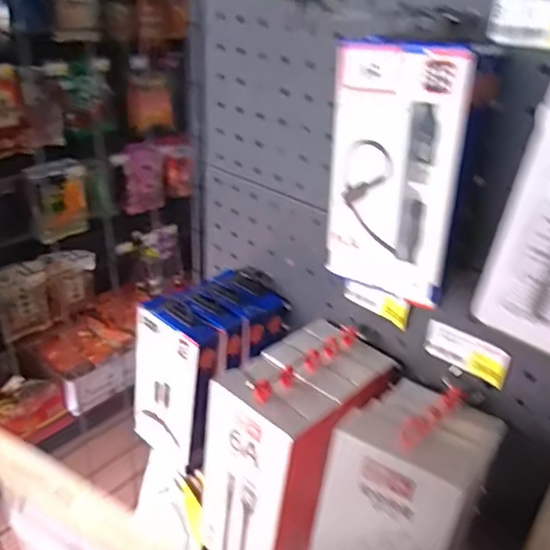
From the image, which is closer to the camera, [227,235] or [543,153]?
[543,153]

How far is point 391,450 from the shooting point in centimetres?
33.9

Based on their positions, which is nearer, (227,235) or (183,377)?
(183,377)

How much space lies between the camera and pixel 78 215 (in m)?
1.985

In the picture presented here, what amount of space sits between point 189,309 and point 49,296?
162.7cm

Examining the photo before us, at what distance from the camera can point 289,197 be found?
491 mm

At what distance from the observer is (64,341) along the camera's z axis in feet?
6.667

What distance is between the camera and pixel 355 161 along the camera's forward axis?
0.354 meters

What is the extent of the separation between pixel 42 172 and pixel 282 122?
1.502m

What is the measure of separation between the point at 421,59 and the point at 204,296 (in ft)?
0.958

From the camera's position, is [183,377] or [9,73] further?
[9,73]

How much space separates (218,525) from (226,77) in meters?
0.386

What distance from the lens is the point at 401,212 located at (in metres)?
0.347

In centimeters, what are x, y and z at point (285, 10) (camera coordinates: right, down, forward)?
(0.8, -19.9, 41.9)

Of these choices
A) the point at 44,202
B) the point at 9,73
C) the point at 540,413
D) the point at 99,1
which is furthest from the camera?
the point at 44,202

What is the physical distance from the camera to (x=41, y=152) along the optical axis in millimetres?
1729

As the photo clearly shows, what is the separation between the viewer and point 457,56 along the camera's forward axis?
0.962 ft

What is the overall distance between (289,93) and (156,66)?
154.5 centimetres

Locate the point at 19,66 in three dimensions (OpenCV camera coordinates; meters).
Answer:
(-0.746, -0.609, 1.622)

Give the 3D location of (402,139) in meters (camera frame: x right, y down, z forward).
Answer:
(0.076, -0.081, 0.330)

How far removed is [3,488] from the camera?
9.10 inches

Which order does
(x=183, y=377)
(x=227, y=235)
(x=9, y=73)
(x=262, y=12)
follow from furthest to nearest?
(x=9, y=73)
(x=227, y=235)
(x=183, y=377)
(x=262, y=12)

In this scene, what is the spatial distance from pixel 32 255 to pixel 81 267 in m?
0.202
